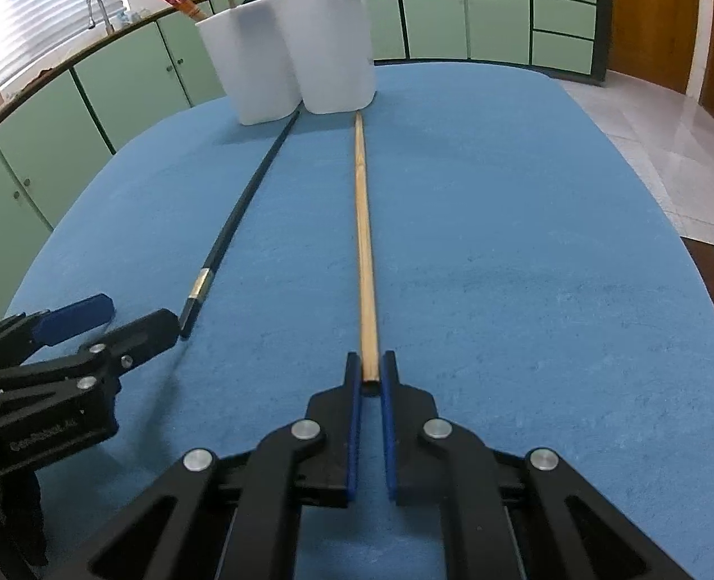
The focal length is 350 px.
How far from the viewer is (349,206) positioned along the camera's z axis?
0.194 metres

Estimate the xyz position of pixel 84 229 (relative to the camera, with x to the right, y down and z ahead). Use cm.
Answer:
(-27.6, -5.8, 26.4)

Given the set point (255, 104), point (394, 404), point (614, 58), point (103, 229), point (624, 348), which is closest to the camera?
point (394, 404)

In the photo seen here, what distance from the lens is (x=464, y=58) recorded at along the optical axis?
1573 millimetres

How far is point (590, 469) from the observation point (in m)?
0.089

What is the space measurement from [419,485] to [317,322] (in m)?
0.096

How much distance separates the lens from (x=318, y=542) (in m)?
0.094

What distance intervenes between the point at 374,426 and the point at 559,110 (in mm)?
299

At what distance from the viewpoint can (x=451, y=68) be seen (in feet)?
1.054

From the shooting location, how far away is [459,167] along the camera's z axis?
0.660ft

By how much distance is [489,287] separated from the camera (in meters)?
0.145

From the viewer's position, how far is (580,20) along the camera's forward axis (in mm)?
1087

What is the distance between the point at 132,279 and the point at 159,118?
5.030ft

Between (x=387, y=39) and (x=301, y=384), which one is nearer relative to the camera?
(x=301, y=384)

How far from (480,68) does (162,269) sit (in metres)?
0.378

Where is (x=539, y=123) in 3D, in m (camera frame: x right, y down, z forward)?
(0.146, -0.134, 0.226)

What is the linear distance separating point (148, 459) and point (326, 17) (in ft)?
1.002

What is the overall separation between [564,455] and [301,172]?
22.2 cm

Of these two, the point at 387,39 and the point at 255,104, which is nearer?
the point at 255,104

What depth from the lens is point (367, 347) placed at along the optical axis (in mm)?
132

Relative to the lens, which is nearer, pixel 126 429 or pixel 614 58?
pixel 126 429

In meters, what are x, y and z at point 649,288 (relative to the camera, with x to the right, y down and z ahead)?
(0.144, 0.001, 0.124)

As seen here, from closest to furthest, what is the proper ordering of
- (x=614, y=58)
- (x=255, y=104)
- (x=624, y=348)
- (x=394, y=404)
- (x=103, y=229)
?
(x=394, y=404), (x=624, y=348), (x=103, y=229), (x=255, y=104), (x=614, y=58)
